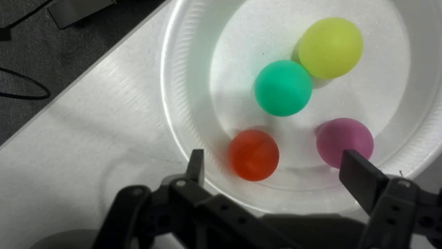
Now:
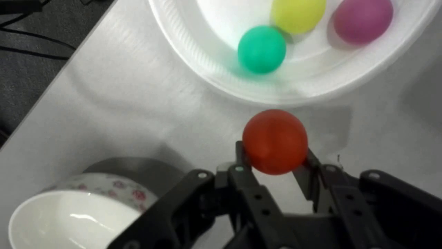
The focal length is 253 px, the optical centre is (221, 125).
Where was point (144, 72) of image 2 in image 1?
[127, 136]
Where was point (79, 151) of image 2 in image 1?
[34, 219]
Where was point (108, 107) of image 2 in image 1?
[78, 171]
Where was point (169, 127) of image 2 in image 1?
hidden
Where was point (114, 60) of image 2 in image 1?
[92, 120]
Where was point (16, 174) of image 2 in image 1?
out of view
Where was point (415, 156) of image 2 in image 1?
hidden
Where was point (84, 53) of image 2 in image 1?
[56, 110]
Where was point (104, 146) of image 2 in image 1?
[67, 214]
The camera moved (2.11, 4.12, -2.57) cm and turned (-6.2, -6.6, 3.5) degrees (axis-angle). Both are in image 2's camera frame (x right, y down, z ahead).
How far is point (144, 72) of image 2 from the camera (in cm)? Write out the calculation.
In image 1: (127, 136)
Lens distortion: small
Without the rotation = (127, 136) rotated by (6.2, 6.6, -3.5) degrees = (159, 113)
Disparity in y = 113 - 72 = 41 px
Pixels from centre = 113 - 125 = -12 px
Depth = (focal length · move down - pixels from centre · move ahead) / disparity = (253 · 4.12 - (-12) · (-2.57)) / 41 = (1042.36 - 30.84) / 41 = 1011.52 / 41 = 24.7 cm
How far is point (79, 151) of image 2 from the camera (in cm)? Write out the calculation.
In image 1: (34, 219)
Lens distortion: small
Without the rotation = (34, 219) rotated by (6.2, 6.6, -3.5) degrees = (85, 193)
Disparity in y = 193 - 151 = 42 px
Pixels from centre = 193 - 125 = 68 px
Depth = (focal length · move down - pixels from centre · move ahead) / disparity = (253 · 4.12 - 68 · (-2.57)) / 42 = (1042.36 - (-174.76)) / 42 = 1217.12 / 42 = 29.0 cm
